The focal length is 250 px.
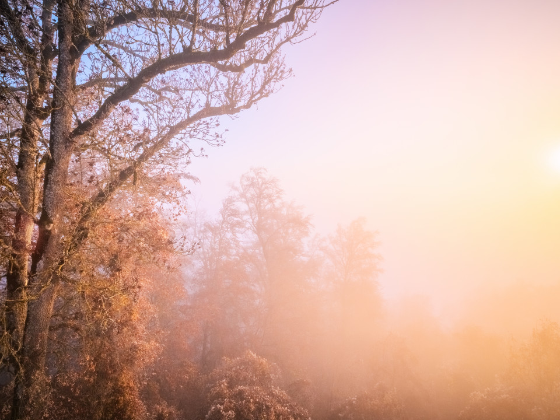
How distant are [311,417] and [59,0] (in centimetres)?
1953

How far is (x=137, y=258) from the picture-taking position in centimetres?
712

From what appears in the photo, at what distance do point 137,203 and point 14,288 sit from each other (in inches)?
187

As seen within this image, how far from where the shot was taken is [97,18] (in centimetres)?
510

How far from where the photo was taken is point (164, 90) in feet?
26.3

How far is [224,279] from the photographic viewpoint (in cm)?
2056

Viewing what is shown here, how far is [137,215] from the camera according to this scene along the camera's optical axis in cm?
758

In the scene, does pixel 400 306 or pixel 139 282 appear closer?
pixel 139 282

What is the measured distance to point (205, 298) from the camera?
1877 cm

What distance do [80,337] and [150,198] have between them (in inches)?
180

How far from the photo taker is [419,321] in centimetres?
3628

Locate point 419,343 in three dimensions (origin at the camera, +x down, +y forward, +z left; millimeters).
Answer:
(17018, 32094, -17760)

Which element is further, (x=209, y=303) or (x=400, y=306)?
(x=400, y=306)

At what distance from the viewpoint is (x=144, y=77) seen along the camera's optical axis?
575 centimetres

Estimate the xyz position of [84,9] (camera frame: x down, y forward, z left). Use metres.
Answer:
(-4.34, 5.47, 4.23)

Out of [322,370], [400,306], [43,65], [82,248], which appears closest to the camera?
[43,65]

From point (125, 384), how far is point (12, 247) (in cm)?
573

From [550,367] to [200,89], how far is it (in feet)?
85.7

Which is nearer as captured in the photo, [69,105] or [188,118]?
[69,105]

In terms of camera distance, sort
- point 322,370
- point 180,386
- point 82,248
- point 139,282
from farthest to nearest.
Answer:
1. point 322,370
2. point 180,386
3. point 139,282
4. point 82,248

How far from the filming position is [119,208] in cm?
896

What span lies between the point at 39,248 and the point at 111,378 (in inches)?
211

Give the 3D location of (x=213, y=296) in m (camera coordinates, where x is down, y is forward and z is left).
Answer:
(6.56, 19.25, 5.05)
